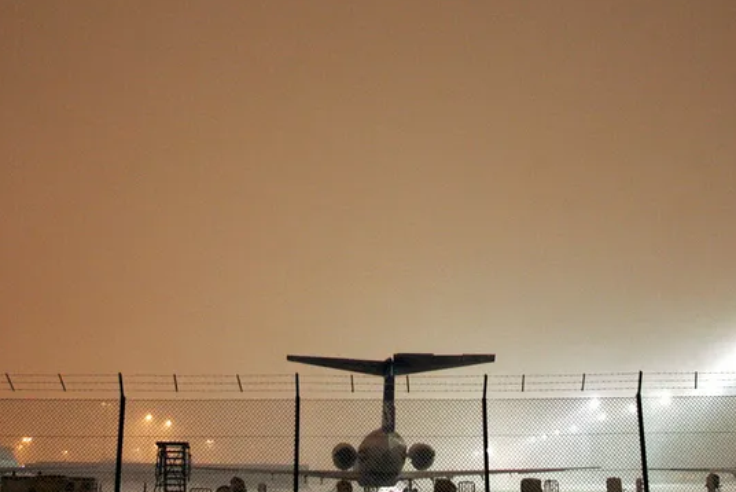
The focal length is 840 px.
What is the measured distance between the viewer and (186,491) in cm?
2116

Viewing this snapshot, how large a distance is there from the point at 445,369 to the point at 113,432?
41.9 feet

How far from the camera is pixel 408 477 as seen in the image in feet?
86.9

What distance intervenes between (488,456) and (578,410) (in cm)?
568

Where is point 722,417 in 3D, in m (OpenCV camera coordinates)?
(26.96, 12.93, 65.37)

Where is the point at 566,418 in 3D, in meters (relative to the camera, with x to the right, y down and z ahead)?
(5.14, 4.44, 22.28)

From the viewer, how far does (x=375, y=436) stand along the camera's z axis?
2584 cm

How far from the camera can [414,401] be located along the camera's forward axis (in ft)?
53.9

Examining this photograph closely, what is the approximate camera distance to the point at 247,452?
65.6 feet

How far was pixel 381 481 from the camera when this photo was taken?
2556 cm

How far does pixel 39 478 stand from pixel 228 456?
5191 millimetres

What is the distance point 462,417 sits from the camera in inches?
696

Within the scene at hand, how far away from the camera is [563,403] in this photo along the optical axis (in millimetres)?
17705

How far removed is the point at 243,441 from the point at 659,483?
37238 millimetres

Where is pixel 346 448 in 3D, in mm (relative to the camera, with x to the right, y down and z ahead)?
(-682, 6463, 27653)

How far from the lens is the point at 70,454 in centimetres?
5846
